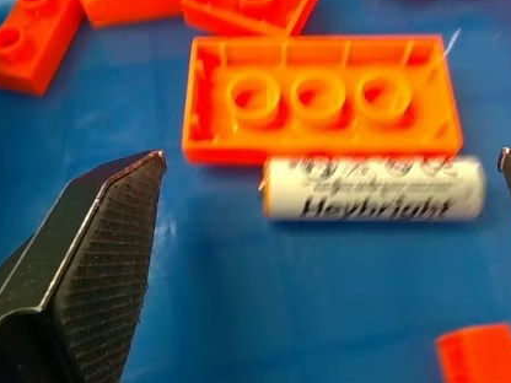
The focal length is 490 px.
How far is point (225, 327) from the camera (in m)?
0.109
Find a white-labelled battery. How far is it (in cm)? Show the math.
Location: (311, 188)
Edge pixels: (261, 188), (484, 188)
Apparent size = 484 - 261 = 223 px
Physical size ≈ 5.2 cm
Distance from the camera = focal length * physical size / apparent size = 490 * 5.2 / 223 = 11.4 cm
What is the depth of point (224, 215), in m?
0.121
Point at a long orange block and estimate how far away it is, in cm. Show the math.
Location: (308, 95)
Edge pixels: (321, 36), (321, 153)
Apparent size = 153 - 36 = 117 px
Physical size ≈ 3.1 cm
Distance from the camera = focal length * physical size / apparent size = 490 * 3.1 / 117 = 13.0 cm
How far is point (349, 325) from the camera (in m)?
0.109
